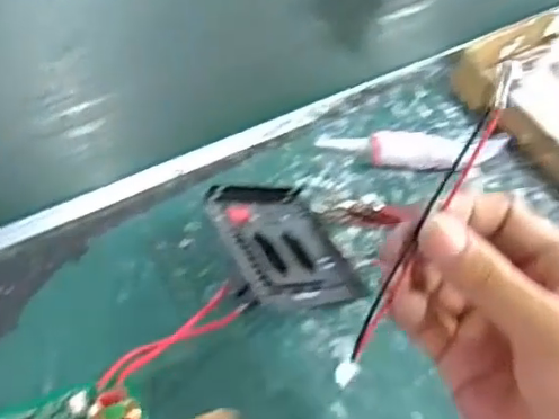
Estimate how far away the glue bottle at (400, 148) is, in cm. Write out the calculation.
Opposite edges: (314, 145), (500, 153)
Actual size: about 13.8 cm
Size in the image = sqrt((500 - 314)^2 + (153 - 145)^2) = 186 px
Focal length: about 650 px
Distance from the camera = focal length * actual size / size in the image = 650 * 13.8 / 186 = 48.2 cm
